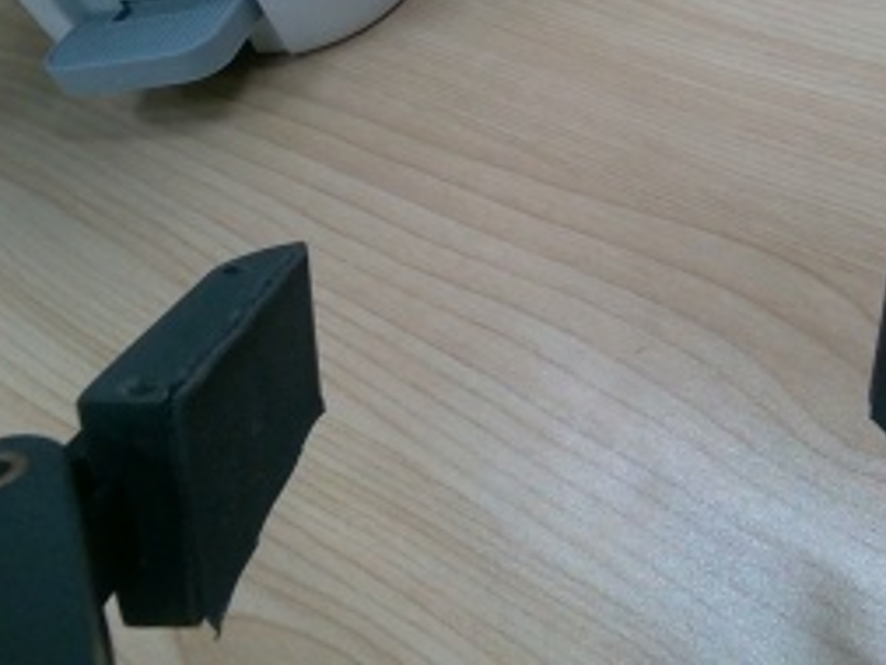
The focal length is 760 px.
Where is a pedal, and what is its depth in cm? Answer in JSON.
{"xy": [145, 40], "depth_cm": 24.6}
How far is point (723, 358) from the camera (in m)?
0.165
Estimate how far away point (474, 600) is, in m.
0.143
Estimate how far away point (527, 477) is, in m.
0.157
